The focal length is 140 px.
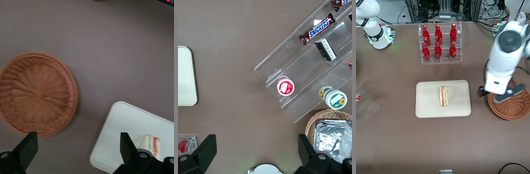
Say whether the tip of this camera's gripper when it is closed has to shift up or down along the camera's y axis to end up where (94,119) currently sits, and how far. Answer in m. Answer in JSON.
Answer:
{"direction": "down", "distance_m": 0.066}

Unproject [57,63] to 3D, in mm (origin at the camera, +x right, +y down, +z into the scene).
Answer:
(-96, -76, 462)

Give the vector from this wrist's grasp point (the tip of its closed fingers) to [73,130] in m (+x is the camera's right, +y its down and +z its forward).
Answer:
(-0.044, 0.108, 0.359)

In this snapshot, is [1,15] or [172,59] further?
[1,15]

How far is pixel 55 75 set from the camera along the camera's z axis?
509mm

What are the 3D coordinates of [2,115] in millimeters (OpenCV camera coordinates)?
(-297, 100, 498)

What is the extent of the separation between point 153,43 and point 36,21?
430mm

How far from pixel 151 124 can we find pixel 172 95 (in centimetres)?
12.6

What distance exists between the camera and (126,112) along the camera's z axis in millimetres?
502

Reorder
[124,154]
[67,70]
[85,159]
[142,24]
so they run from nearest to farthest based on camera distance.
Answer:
[124,154], [67,70], [142,24], [85,159]

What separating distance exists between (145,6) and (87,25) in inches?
8.35

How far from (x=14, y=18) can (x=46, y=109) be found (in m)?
0.359

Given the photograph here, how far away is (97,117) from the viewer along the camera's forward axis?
51.4 cm

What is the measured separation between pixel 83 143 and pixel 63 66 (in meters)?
0.292

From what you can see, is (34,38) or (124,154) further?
(34,38)

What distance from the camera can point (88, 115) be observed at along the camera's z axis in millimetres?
516

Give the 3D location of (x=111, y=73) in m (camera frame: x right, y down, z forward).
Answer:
(0.087, -0.050, 0.505)

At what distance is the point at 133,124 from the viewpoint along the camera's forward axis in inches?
19.76

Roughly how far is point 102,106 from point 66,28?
312 millimetres

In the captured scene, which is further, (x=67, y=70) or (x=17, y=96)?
(x=17, y=96)

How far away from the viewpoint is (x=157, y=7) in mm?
484

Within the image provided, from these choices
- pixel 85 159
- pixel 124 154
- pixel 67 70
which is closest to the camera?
pixel 124 154

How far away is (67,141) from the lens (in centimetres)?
52.6

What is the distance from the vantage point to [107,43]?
0.503 metres

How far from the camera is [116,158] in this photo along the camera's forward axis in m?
0.511

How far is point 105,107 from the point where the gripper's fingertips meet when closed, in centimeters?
35.6

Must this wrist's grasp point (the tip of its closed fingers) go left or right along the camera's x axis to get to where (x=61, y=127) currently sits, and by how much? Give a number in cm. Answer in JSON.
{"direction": "left", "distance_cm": 7.7}
